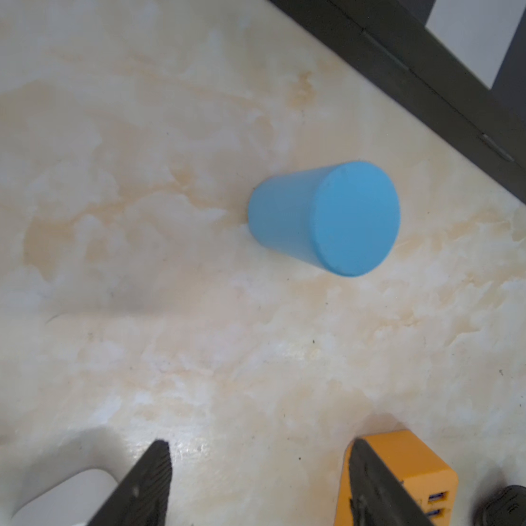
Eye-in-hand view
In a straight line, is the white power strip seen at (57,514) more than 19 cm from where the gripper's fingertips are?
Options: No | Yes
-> No
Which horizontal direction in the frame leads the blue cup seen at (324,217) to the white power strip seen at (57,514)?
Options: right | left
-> left
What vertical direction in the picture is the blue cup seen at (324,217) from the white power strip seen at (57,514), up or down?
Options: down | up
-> up
